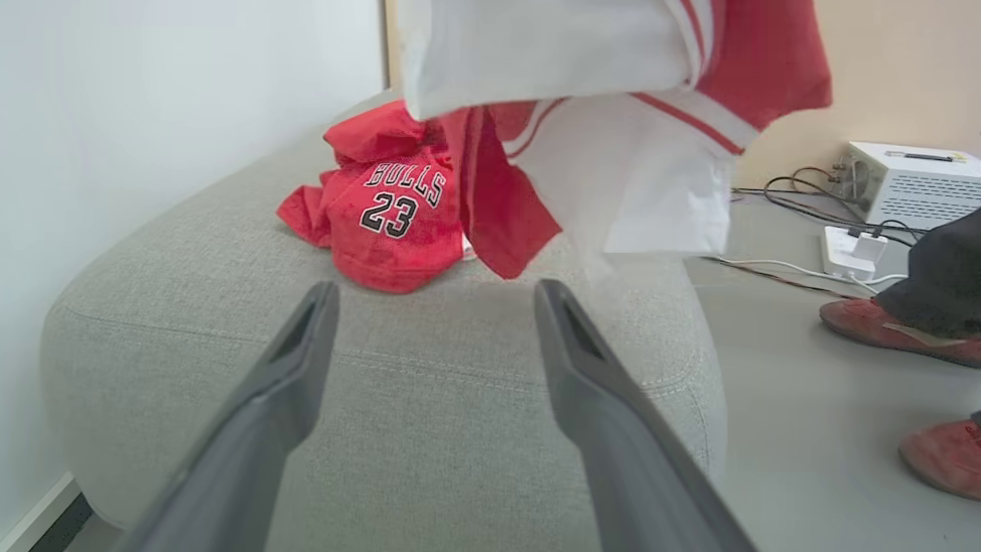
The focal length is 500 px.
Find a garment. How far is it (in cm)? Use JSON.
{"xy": [378, 214], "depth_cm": 35.2}
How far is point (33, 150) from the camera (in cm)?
46.2
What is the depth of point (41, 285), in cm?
48.6
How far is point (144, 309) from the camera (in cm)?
36.9
